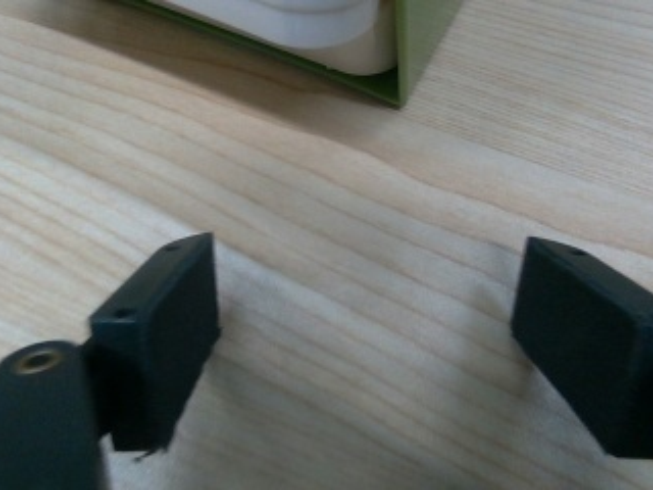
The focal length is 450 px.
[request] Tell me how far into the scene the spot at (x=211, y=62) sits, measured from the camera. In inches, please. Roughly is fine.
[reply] About 6in
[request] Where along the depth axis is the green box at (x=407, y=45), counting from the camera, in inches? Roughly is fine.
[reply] About 4in
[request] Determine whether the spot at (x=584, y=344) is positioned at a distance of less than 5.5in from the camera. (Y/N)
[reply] Y
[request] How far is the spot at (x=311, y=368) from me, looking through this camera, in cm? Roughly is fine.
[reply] About 10cm
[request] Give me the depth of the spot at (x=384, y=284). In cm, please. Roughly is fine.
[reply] About 11cm
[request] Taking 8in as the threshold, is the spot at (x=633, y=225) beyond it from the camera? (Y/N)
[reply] N
